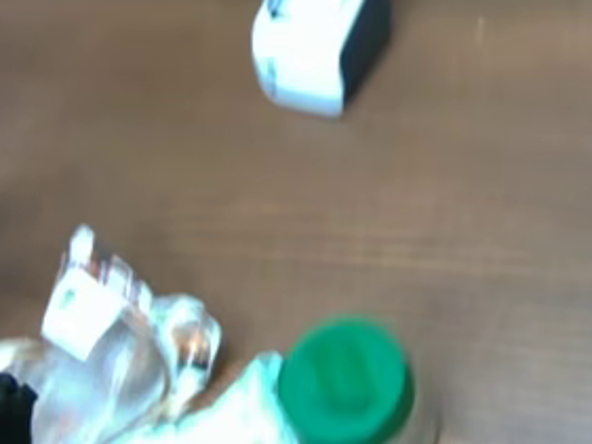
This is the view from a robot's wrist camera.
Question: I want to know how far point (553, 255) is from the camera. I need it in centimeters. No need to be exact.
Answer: 43cm

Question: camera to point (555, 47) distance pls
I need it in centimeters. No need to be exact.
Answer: 53cm

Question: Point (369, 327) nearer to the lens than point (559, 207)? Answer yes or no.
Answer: yes

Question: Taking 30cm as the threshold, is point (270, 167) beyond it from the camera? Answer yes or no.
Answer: yes

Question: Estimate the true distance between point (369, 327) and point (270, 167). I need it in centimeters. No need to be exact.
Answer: 24cm

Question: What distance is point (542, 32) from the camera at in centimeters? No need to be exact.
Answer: 55cm

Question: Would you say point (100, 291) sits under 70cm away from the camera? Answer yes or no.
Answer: yes

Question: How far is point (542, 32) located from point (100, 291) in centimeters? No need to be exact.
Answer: 40cm

